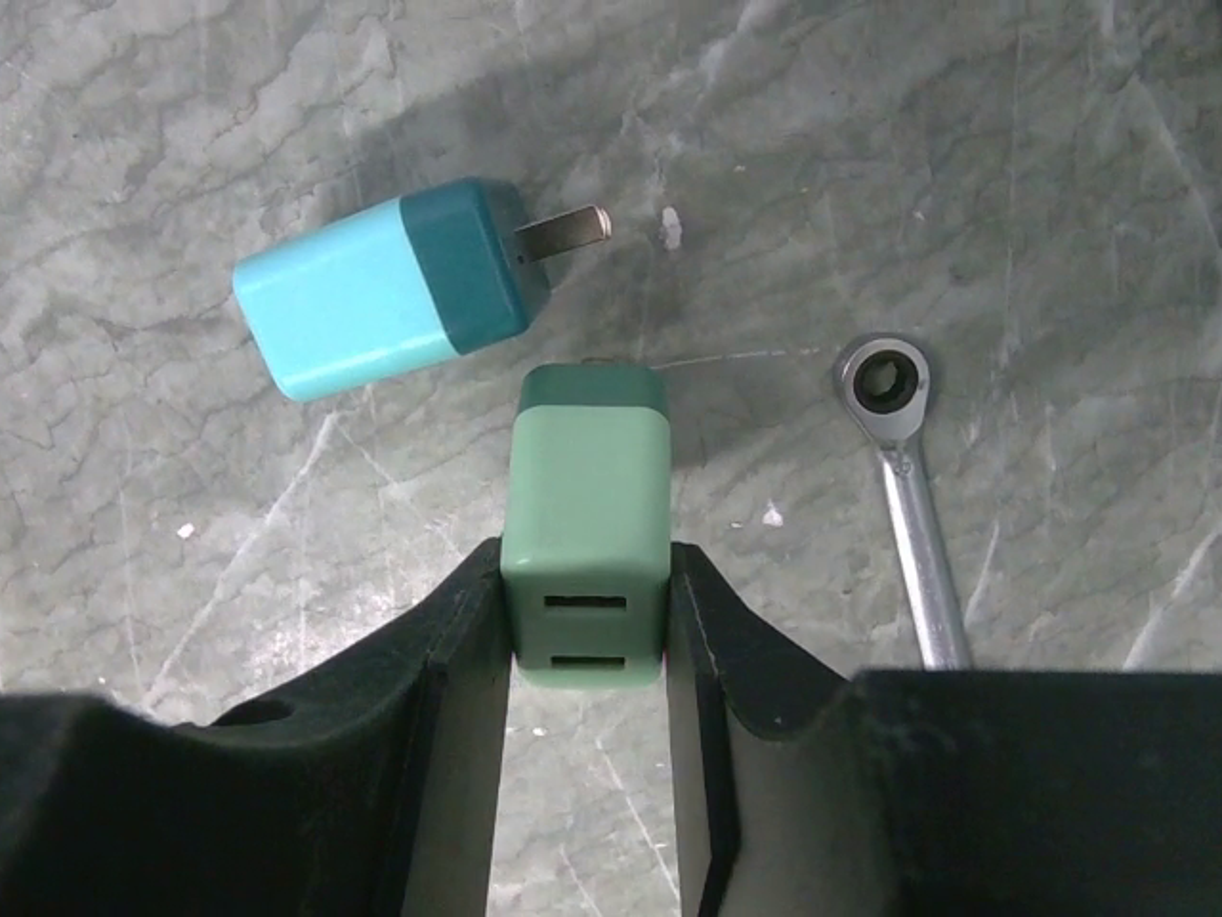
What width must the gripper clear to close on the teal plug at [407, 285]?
26 millimeters.

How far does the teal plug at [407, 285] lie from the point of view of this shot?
132 millimeters.

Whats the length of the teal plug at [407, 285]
63 millimeters.

